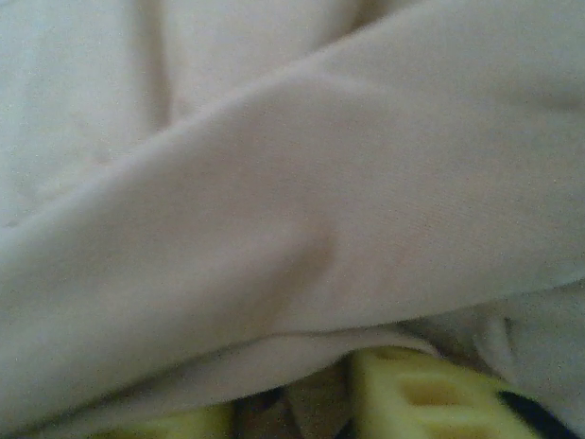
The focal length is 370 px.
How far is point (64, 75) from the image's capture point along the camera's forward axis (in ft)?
0.489

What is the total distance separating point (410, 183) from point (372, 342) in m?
0.035

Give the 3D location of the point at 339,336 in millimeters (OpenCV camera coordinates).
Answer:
(10, 24, 76)

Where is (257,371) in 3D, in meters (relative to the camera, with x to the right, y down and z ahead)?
(-0.007, 0.029, 0.070)

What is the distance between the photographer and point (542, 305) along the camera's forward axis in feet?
0.270

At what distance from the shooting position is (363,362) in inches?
2.98

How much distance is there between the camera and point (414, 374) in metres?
0.070

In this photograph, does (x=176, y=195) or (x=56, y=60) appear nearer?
(x=176, y=195)

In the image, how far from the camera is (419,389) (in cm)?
6.9

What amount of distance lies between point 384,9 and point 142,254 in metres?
0.080

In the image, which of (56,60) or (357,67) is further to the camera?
(56,60)

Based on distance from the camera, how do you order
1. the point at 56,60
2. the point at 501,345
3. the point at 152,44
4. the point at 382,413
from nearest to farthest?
the point at 382,413, the point at 501,345, the point at 152,44, the point at 56,60

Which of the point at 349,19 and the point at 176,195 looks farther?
the point at 349,19

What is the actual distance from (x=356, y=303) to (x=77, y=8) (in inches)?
6.17

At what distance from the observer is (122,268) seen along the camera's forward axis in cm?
6.7

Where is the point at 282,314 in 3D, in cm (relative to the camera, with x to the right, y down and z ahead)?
(-0.2, 1.9, 7.3)

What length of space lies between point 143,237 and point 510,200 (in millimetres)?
69

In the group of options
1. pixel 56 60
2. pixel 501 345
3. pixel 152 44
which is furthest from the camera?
pixel 56 60

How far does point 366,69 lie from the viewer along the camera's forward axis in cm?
7.2

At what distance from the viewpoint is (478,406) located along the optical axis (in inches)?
2.51

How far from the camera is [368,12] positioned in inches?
3.54

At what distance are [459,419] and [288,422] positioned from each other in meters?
0.040

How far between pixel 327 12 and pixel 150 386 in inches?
3.60
